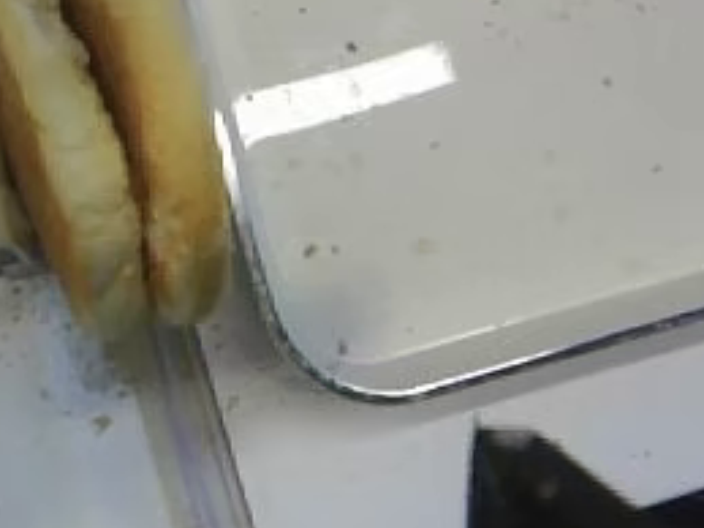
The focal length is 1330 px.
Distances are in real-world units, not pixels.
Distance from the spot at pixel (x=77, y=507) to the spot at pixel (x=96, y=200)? ~0.104 m
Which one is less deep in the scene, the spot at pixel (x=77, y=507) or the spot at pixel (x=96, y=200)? the spot at pixel (x=96, y=200)
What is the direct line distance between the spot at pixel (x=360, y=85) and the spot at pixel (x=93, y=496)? ~0.123 m
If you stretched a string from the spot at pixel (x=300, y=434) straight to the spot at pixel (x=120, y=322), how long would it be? ~0.079 m
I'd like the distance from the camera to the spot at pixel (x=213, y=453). ~0.324 m
